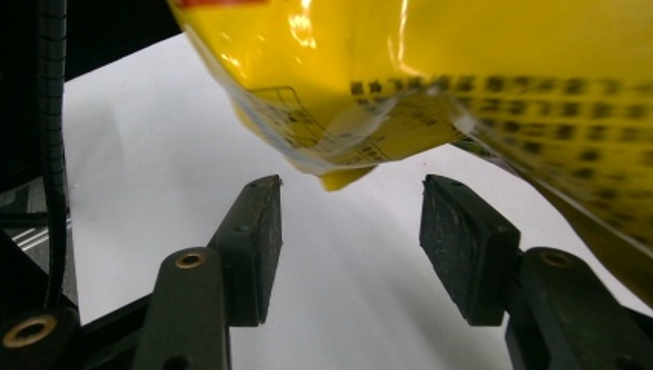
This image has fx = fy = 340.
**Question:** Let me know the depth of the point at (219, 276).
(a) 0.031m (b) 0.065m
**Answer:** (b)

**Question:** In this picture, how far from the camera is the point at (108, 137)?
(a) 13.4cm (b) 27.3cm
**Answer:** (b)

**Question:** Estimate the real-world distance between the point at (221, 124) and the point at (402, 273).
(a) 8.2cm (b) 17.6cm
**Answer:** (b)

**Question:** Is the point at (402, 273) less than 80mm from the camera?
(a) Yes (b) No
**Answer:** (b)

